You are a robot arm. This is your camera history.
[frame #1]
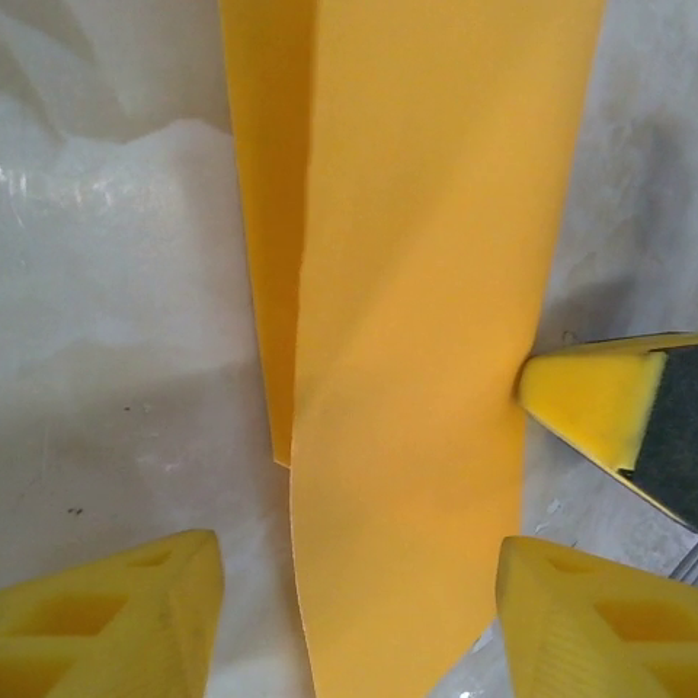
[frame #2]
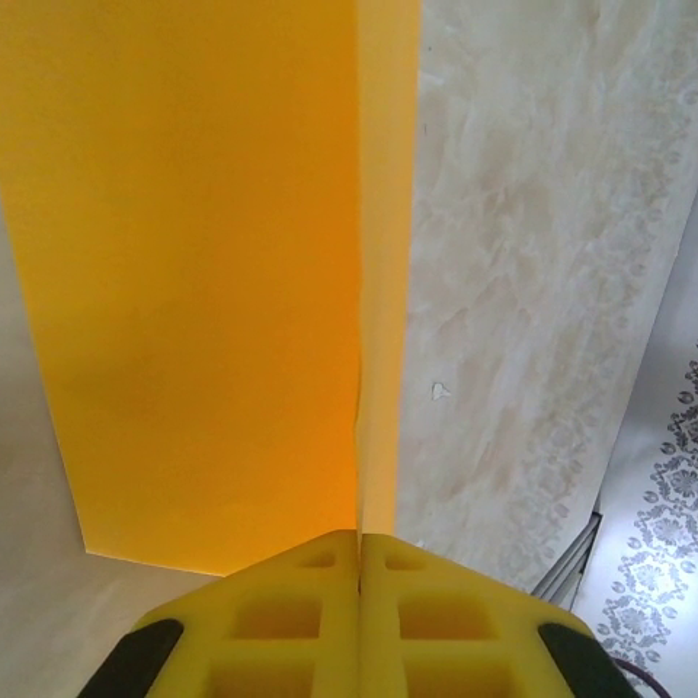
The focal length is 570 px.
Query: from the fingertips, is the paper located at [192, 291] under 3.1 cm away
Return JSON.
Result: {"result": false}
